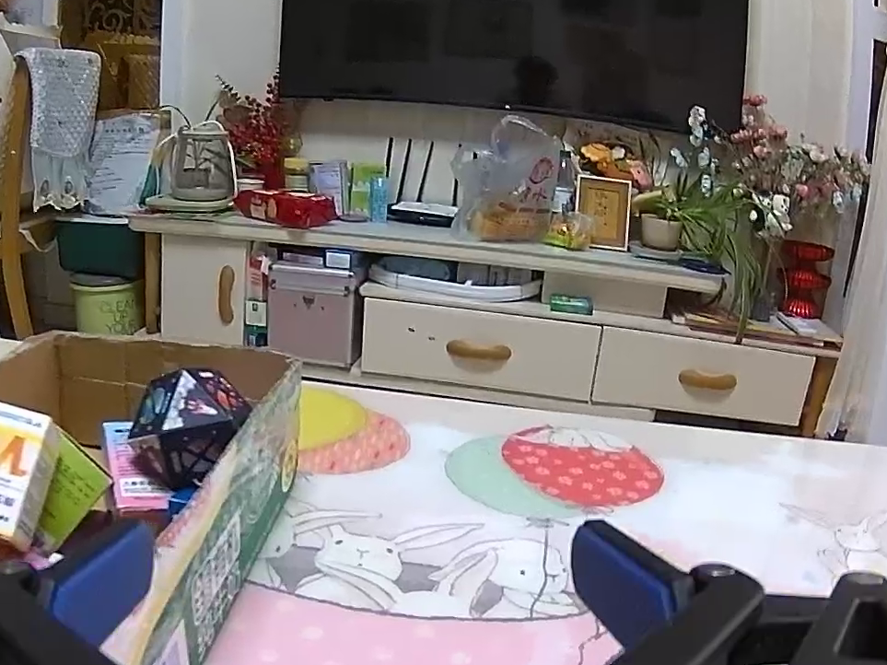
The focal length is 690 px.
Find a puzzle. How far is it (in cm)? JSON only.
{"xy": [190, 426], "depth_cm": 34.8}
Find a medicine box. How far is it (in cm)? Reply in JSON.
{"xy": [5, 486], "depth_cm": 28.5}
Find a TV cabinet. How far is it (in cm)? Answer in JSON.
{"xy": [461, 320], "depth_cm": 145.5}
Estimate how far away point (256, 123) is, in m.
1.662
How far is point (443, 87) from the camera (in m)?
1.548
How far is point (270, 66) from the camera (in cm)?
165.4
